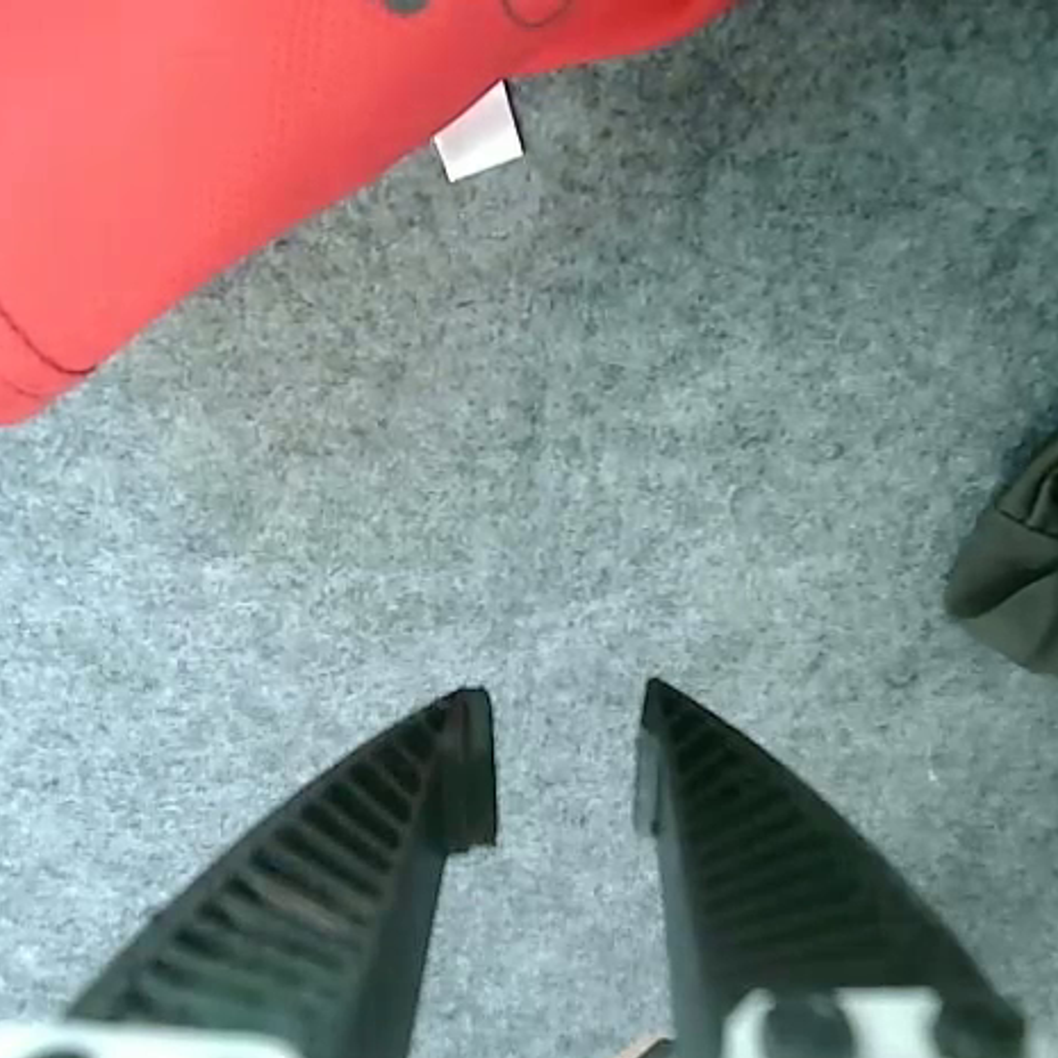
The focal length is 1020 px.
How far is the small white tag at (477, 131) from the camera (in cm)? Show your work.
Real size ≈ 1.5 cm
Edge pixels: (434, 148), (515, 118)
Size in pixels = √((515 − 434)² + (148 − 118)²) = 86 px
Distance from the camera = focal length × real size ÷ size in pixels = 1020 × 1.5 ÷ 86 = 17.8 cm
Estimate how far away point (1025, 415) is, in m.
0.200
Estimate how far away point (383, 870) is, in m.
0.095
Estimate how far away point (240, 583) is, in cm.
21.1
